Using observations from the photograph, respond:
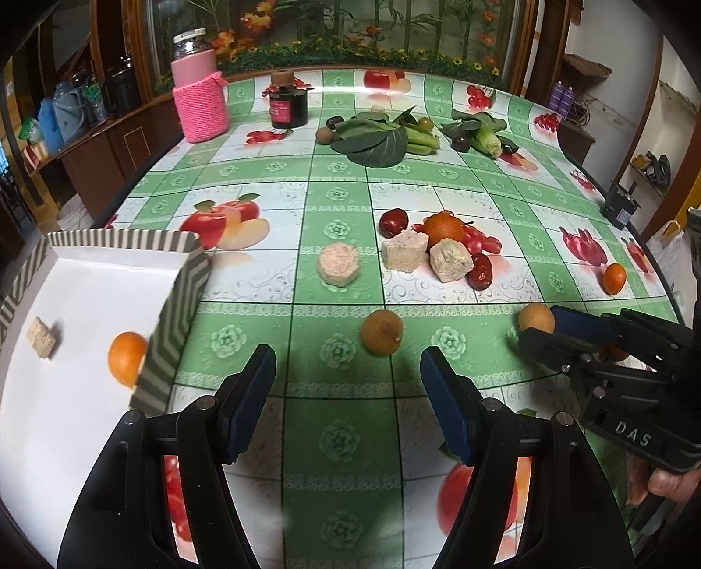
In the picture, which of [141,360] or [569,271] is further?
[569,271]

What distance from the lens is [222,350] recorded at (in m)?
0.148

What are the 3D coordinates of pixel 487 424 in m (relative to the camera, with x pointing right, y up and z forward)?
(0.042, -0.042, 0.066)

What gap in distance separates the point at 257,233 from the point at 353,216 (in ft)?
0.266

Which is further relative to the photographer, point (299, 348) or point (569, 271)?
point (569, 271)

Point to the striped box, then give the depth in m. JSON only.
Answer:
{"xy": [175, 315], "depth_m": 0.131}

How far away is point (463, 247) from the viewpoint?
0.571ft

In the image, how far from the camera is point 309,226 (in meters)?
0.215

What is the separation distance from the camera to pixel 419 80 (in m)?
0.398

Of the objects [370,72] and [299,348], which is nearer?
[299,348]

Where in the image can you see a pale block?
[42, 338]

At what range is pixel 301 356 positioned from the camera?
0.492 feet

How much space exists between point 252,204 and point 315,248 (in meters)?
0.085

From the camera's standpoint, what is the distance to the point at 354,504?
0.327ft

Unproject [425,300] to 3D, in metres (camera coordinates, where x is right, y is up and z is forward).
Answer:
(0.052, -0.009, 0.176)

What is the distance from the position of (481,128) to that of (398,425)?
1.316 feet

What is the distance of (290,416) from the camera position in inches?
5.02

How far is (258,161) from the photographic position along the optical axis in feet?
0.925

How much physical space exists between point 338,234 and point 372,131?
0.565 ft

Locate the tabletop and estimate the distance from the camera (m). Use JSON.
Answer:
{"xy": [341, 438], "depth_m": 0.121}
